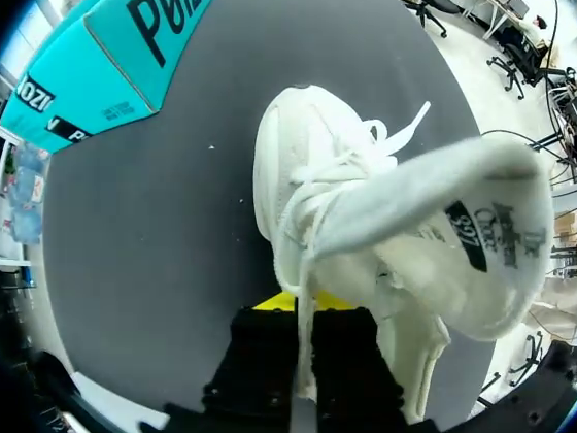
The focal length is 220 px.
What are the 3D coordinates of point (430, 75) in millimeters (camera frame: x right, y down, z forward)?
(199, -201, 211)

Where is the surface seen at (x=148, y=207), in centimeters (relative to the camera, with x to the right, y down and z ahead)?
(-14.0, -0.8, 18.4)

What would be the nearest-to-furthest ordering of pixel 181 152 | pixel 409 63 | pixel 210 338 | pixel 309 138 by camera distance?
1. pixel 309 138
2. pixel 210 338
3. pixel 181 152
4. pixel 409 63

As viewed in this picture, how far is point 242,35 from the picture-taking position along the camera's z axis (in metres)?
0.213

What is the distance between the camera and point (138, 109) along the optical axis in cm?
17.7

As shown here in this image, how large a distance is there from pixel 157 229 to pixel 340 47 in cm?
30.0

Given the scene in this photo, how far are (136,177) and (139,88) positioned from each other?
95 millimetres

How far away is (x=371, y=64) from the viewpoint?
0.683 ft

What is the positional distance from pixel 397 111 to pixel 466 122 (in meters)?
0.126

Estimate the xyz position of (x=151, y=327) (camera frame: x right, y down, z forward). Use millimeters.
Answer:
(-143, 114, 170)

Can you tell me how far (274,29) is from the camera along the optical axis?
0.704ft

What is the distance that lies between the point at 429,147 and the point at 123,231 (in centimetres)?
34.4

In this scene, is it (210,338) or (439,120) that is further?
(439,120)

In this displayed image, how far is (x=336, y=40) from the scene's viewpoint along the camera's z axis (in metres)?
0.213

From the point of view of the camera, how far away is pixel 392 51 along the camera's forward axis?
0.703 feet

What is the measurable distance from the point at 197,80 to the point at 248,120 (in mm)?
95

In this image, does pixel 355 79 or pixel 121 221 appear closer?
pixel 121 221

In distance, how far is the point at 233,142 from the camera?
192 mm

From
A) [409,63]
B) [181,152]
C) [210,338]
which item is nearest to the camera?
[210,338]

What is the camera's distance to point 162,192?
186mm

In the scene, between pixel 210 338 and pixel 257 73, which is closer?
pixel 210 338

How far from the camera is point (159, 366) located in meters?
0.164

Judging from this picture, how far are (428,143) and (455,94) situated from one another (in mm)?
135
